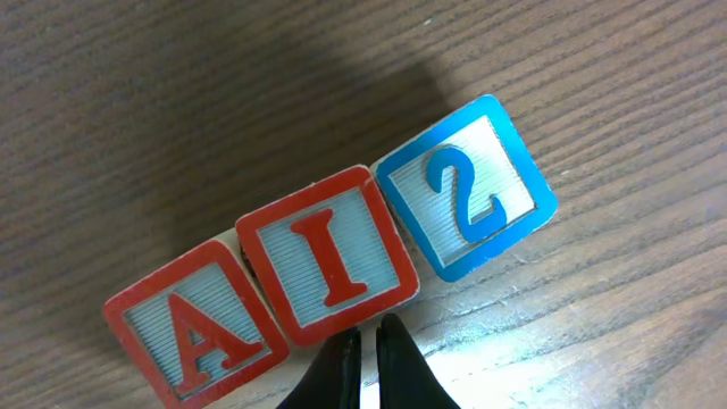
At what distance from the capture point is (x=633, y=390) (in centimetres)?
11.4

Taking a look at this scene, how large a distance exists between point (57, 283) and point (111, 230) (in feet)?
0.072

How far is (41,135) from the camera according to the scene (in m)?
0.100

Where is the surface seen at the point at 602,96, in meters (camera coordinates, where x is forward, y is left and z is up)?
(0.106, -0.068, 0.032)

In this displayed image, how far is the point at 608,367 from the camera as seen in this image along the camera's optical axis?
0.370ft

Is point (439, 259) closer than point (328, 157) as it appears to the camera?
Yes

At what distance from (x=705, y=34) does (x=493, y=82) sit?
0.208ft

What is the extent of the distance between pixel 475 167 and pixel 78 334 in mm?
118

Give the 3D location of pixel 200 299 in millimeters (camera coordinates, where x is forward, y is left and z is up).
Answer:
(75, 34, -19)

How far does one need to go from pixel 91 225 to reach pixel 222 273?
0.055 meters

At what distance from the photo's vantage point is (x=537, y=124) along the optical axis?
4.15 inches

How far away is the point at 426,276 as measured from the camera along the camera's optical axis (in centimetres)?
10.8

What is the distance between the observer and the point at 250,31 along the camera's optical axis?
100mm

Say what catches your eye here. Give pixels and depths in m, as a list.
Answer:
- cube (194, 334): 0.076 m

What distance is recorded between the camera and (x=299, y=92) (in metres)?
0.102

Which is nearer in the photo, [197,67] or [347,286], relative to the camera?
[347,286]

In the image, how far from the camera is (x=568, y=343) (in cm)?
11.2
